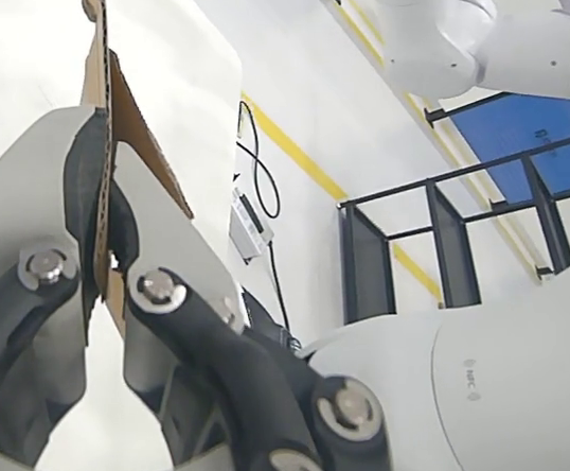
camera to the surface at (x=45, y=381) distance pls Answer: Looks like 8.3 centimeters.
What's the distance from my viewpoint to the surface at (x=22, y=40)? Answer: Roughly 40.3 centimeters.
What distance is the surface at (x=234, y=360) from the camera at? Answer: About 8.1 centimeters.
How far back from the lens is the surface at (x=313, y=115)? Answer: It's 259.7 centimeters away.
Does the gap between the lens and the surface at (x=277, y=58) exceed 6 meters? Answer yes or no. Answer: No.
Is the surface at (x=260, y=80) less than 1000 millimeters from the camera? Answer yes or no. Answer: No.
